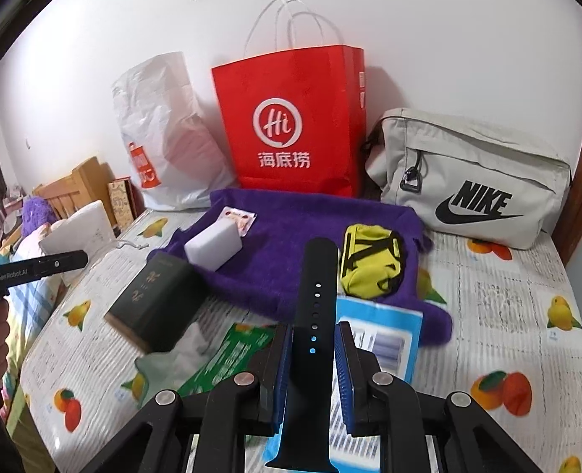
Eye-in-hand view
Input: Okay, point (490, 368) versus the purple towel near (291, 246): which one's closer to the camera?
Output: Point (490, 368) is the nearer one.
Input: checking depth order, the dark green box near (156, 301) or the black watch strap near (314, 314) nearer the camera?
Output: It's the black watch strap.
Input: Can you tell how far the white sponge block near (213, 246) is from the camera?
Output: I'd say 33.7 cm.
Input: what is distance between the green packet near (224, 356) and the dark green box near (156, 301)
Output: ~9.9 cm
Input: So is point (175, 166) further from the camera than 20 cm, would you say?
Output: Yes
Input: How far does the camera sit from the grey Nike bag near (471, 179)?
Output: Roughly 29.3 cm.
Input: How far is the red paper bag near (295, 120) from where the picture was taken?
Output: Close to 37.1 cm.
